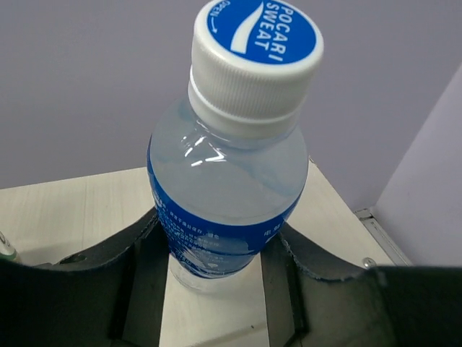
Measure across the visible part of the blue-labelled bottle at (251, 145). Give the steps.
Actual size ≈ 4.7 cm
Edges: (153, 133), (307, 153)
Size in the image = √((307 - 153)² + (153 - 133)²) = 155 px
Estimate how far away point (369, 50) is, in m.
0.441
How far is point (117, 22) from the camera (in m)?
0.318
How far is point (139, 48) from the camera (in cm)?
34.2
